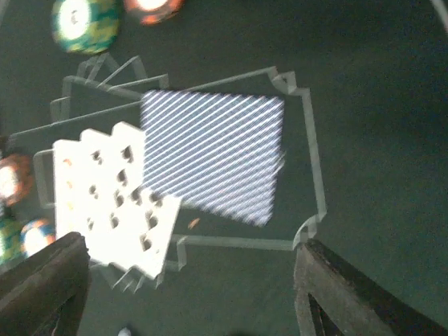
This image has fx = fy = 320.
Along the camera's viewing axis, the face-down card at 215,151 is 17.1 cm out.
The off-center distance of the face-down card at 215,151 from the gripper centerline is 1.1 cm to the right.
